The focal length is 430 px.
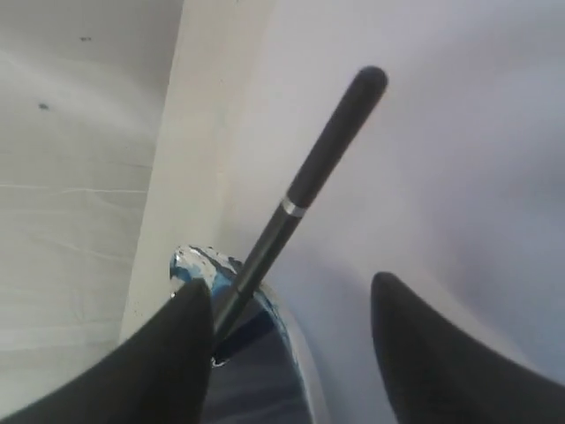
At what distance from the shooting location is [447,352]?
7.8 cm

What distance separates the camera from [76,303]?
0.838m

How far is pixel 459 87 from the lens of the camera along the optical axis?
0.454 feet

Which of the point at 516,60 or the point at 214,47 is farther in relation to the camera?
the point at 214,47

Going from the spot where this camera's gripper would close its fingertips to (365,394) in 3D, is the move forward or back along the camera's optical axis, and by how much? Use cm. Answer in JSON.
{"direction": "forward", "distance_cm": 4.7}

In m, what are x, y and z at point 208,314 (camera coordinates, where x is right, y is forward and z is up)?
(-0.020, 0.117, -0.032)

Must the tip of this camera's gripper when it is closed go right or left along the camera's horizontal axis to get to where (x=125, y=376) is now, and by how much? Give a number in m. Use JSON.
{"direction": "left", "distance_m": 0.028}

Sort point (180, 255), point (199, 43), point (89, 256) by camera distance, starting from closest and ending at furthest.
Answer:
point (180, 255) → point (199, 43) → point (89, 256)

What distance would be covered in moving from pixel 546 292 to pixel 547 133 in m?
0.040

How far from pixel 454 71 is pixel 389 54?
3.5 centimetres

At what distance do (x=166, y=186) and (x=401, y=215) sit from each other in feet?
1.336

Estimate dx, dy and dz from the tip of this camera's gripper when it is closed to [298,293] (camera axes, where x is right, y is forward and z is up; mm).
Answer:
(7, 99, -17)

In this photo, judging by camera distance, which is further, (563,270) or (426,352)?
(563,270)

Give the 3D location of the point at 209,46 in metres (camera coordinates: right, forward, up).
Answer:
(-0.065, 0.394, 0.133)

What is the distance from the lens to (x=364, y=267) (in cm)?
17.3

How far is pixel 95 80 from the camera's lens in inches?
23.61

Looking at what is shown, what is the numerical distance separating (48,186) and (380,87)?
0.692 metres

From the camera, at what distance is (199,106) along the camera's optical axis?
1.347 ft

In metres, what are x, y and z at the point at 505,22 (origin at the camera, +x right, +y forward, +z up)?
(0.064, 0.125, 0.049)

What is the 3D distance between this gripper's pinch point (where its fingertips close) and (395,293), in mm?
33

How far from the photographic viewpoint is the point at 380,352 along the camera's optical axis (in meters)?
0.110

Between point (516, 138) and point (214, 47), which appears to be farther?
point (214, 47)

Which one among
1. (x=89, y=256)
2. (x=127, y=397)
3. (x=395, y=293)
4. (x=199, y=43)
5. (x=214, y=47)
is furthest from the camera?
(x=89, y=256)

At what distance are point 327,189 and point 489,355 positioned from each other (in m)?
0.130

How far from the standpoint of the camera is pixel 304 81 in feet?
0.751

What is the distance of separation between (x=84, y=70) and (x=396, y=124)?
542 mm

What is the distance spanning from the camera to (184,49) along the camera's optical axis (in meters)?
0.484
